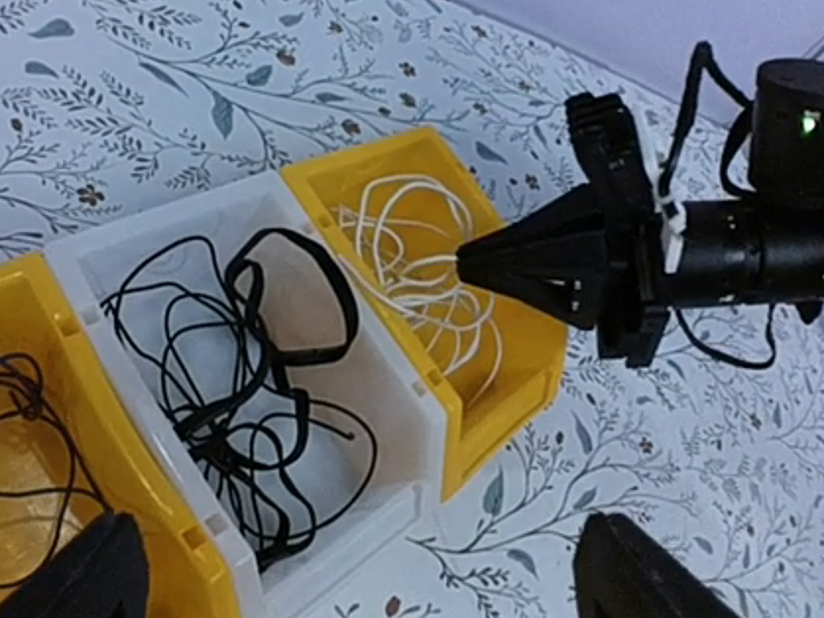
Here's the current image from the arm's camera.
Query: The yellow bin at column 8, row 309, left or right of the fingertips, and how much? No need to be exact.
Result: 5 inches left
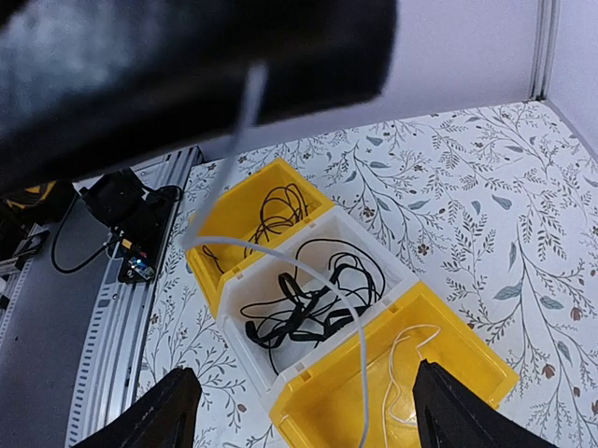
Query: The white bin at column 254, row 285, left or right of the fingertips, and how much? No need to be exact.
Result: 2 inches left
